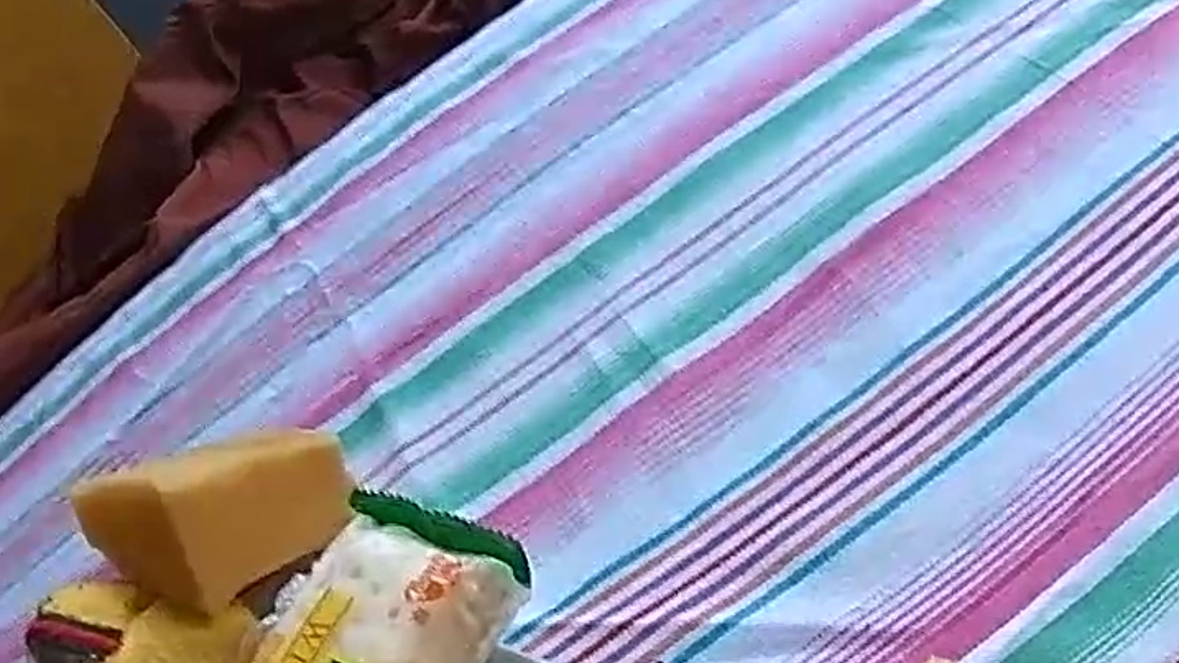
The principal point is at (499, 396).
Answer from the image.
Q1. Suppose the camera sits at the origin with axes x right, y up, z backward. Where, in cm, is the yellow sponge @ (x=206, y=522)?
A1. (-7.3, -2.0, -24.6)

